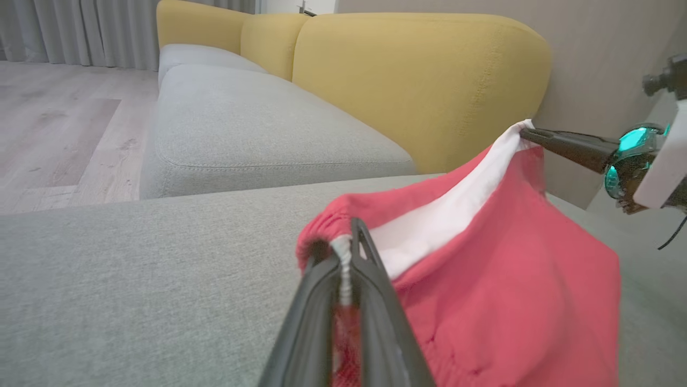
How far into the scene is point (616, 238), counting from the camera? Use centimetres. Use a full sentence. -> Point (616, 238) has a depth from the camera of 38.0 cm.
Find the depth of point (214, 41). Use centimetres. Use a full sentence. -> From where the picture was taken, point (214, 41) is about 214.6 cm away.
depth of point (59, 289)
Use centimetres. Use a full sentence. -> The range from the camera to point (59, 289) is 13.8 cm.
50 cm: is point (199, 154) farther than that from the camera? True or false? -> False
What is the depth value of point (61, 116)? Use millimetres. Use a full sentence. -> Relative to the camera, point (61, 116) sits at a depth of 1259 mm.
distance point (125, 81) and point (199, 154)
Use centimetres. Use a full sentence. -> Point (125, 81) and point (199, 154) are 244.6 cm apart.
